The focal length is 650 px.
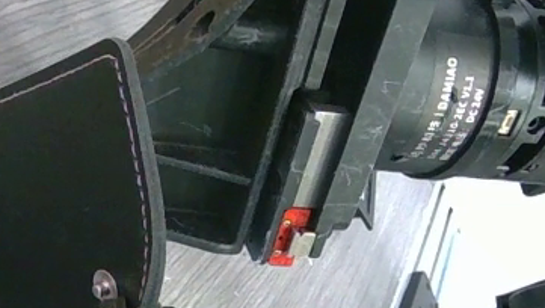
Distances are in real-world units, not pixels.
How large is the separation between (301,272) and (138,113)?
28.2 centimetres

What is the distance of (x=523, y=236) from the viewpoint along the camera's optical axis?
2.578 feet

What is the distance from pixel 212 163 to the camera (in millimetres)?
183

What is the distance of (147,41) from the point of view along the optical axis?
0.19 metres

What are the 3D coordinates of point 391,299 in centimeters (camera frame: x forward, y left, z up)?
(53.2, -9.2, -11.6)

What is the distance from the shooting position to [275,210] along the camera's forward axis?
0.590 ft

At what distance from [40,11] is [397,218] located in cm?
42.3

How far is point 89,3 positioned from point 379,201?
1.143ft

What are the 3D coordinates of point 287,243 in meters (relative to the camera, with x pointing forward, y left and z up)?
(0.186, -0.004, -0.025)

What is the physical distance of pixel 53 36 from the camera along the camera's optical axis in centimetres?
24.9

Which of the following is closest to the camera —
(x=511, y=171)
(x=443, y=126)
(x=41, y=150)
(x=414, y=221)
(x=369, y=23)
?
(x=41, y=150)

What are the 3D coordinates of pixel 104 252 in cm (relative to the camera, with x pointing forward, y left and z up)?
(13.7, 3.6, -2.1)

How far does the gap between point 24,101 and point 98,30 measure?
5.40 inches

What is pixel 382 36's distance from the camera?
0.16 m

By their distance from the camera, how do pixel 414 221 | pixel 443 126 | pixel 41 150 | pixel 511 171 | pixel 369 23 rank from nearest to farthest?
pixel 41 150, pixel 369 23, pixel 443 126, pixel 511 171, pixel 414 221

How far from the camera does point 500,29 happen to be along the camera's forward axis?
0.634ft

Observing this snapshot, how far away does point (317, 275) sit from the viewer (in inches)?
16.39

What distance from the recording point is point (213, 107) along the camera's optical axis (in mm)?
182

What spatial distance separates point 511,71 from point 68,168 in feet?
0.40

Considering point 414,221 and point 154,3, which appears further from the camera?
point 414,221

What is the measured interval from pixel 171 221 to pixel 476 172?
0.304 ft

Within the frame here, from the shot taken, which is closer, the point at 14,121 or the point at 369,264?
the point at 14,121

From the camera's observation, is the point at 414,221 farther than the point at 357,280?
Yes
